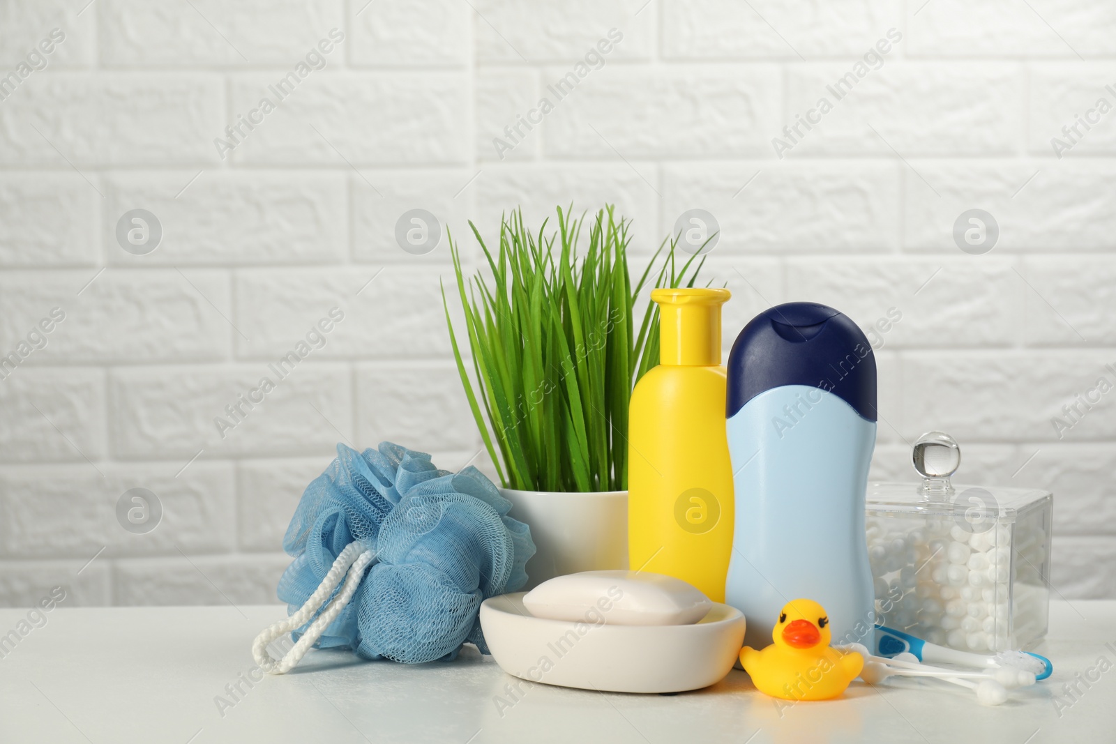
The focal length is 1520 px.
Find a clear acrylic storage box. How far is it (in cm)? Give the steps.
Pixel: (960, 554)
Edges: (902, 483), (1029, 646)
Span in pixels = √((1029 − 902)² + (646 − 483)²) = 207 px
True span ≈ 11.0 cm
Distance = focal length × true span ÷ span in pixels = 1520 × 11.0 ÷ 207 = 80.8 cm
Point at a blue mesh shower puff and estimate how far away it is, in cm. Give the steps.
Pixel: (410, 549)
Edges: (289, 526), (526, 580)
Span in pixels = √((526 − 289)² + (580 − 526)²) = 243 px
True span ≈ 13.3 cm
Distance = focal length × true span ÷ span in pixels = 1520 × 13.3 ÷ 243 = 83.2 cm
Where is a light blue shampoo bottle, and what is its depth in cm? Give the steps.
Pixel: (803, 470)
Edges: (799, 302), (836, 643)
Span in pixels = √((836 − 799)² + (643 − 302)²) = 343 px
True span ≈ 17.8 cm
Distance = focal length × true span ÷ span in pixels = 1520 × 17.8 ÷ 343 = 78.9 cm
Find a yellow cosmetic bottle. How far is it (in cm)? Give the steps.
Pixel: (682, 448)
Edges: (680, 577), (686, 289)
Span in pixels = √((686 − 680)² + (577 − 289)²) = 288 px
True span ≈ 15.6 cm
Distance = focal length × true span ÷ span in pixels = 1520 × 15.6 ÷ 288 = 82.3 cm
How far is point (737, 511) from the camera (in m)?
0.805
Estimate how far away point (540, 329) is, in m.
0.882
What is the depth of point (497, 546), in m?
0.830
